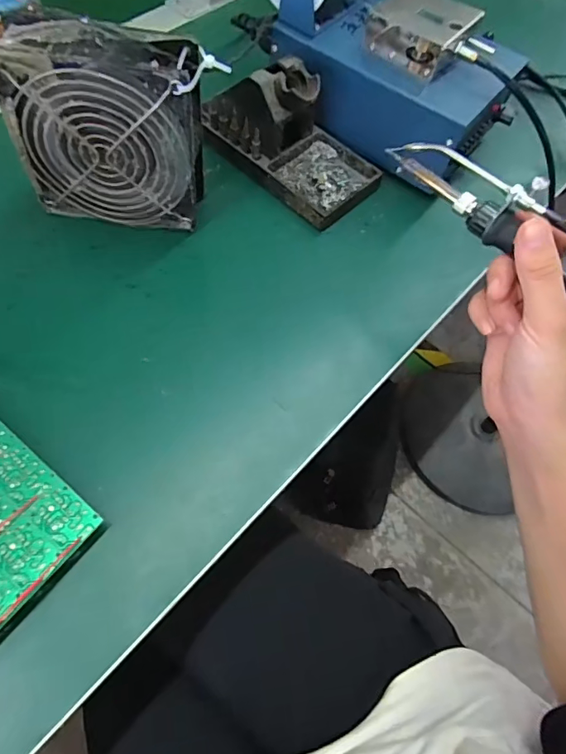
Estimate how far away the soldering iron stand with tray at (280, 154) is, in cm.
37.9
